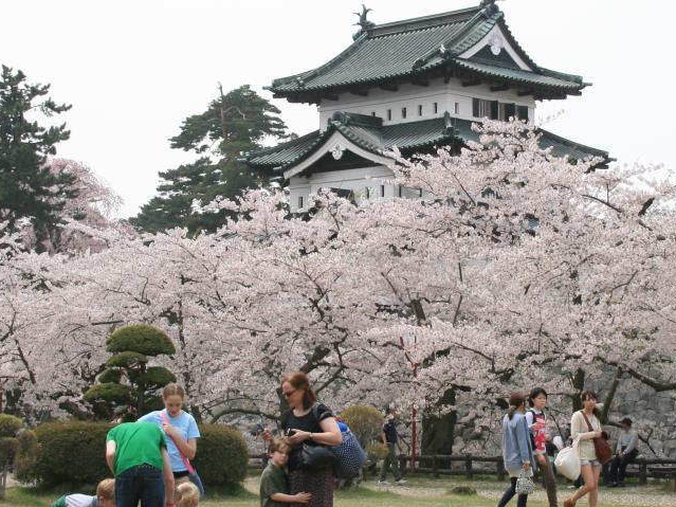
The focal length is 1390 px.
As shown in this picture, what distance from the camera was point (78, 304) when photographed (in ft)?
89.6

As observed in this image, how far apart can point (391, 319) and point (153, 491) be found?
17113 mm

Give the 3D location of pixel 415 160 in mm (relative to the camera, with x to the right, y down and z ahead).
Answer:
(1929, -2326, 34734)

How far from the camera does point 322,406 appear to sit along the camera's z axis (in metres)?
8.85

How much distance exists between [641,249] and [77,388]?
1236 centimetres

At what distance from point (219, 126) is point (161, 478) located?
4599cm

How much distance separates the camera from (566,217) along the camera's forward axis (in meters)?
24.8

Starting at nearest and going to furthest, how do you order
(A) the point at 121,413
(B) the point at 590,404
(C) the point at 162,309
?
(B) the point at 590,404 < (A) the point at 121,413 < (C) the point at 162,309

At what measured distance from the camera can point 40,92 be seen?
4733 cm

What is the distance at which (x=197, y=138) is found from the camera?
54652 mm

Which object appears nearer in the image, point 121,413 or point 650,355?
point 121,413

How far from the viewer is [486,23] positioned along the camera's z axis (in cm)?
4020

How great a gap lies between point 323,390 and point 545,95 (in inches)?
659

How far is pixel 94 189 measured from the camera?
188ft

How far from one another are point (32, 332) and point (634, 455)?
12.3 m

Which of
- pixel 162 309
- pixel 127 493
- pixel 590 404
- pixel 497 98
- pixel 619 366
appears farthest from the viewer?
pixel 497 98

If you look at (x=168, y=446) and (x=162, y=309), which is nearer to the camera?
(x=168, y=446)

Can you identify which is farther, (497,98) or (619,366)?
(497,98)

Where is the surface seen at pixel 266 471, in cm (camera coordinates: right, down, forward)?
(-46, 140, 903)

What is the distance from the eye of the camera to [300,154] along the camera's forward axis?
128 feet

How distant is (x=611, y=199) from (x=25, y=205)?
25.9 metres

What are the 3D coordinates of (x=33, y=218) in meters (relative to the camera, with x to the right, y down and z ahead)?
(-9.80, -1.13, 45.93)

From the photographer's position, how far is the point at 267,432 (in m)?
12.3
